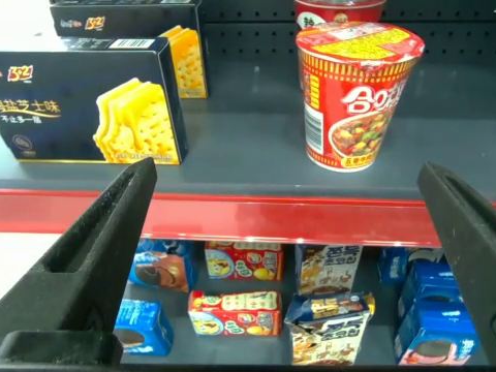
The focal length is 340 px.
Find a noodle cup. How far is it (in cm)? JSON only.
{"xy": [358, 98], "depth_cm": 24.3}
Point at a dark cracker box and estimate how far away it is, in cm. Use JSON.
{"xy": [74, 103], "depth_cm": 27.6}
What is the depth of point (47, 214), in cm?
30.4
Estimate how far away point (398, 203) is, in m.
0.272
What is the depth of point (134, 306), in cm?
57.6
